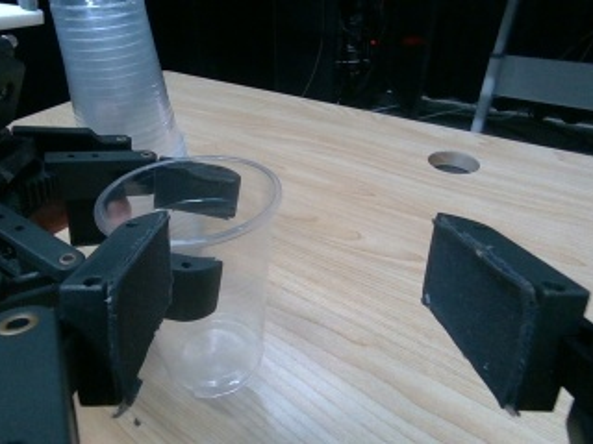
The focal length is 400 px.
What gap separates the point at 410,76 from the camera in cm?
179.0

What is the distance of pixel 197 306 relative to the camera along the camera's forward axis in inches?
5.21

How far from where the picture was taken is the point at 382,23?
6.387 feet

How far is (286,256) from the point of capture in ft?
1.023

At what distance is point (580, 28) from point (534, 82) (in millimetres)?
266

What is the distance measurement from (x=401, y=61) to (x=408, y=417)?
2.040 metres

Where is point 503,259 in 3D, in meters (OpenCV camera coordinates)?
(0.033, 0.006, 0.068)

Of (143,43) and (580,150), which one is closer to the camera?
(143,43)

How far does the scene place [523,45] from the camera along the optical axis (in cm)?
157.2

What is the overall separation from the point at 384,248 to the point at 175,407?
0.621 ft

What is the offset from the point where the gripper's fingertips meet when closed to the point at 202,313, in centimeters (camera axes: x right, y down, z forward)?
(-3.0, 2.5, 2.2)

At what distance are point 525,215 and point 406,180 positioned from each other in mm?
104

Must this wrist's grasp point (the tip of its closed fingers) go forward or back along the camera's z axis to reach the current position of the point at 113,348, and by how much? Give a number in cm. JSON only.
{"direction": "back", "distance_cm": 4.4}

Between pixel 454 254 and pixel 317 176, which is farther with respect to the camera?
pixel 317 176

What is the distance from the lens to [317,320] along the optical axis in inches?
10.30

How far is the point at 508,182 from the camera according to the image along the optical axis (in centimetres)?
40.2

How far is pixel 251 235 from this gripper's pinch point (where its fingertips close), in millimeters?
36

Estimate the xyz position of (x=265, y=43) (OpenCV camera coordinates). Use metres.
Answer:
(-0.127, -0.729, 1.632)

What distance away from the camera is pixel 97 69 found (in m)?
0.216

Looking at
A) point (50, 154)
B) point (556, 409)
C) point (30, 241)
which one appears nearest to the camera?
point (30, 241)

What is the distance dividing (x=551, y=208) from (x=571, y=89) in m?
1.368

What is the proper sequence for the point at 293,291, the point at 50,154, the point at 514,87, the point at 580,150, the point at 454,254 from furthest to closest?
1. the point at 580,150
2. the point at 514,87
3. the point at 293,291
4. the point at 50,154
5. the point at 454,254

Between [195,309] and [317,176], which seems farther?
[317,176]

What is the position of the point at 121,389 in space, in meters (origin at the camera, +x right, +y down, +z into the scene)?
(-0.032, 0.031, 0.071)

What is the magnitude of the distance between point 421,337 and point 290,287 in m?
0.090

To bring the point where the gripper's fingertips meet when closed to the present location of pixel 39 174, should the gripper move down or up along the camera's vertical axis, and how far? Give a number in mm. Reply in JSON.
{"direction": "up", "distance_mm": 27}

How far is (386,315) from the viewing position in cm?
26.7
